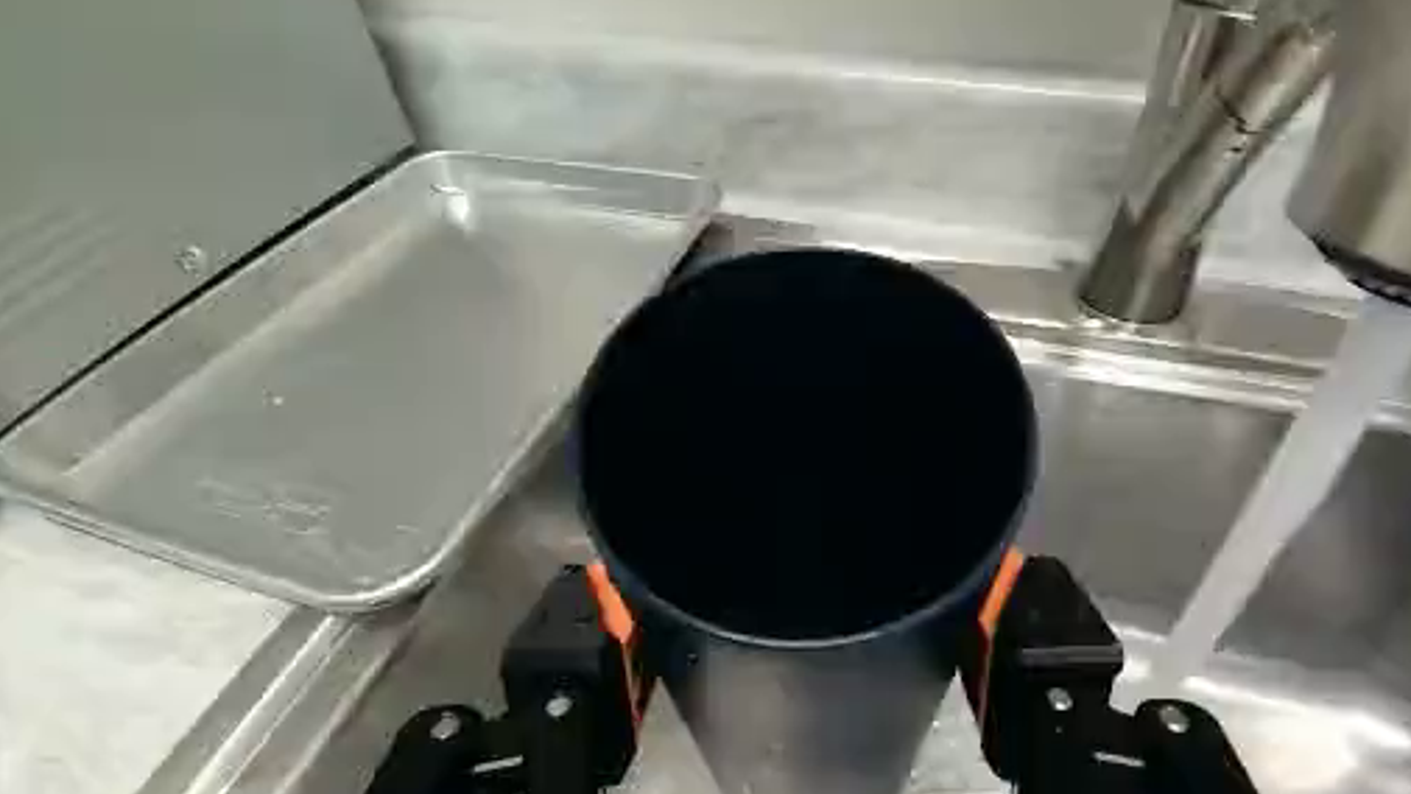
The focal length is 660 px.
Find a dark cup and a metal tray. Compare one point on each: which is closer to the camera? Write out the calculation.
Dark cup: at (811, 426), depth ≈ 15.7 cm
Metal tray: at (308, 434), depth ≈ 31.3 cm
Compare the depths: 15.7 < 31.3
Closer: dark cup
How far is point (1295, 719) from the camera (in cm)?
40.1
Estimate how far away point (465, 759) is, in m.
0.115
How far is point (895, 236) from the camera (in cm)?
44.1
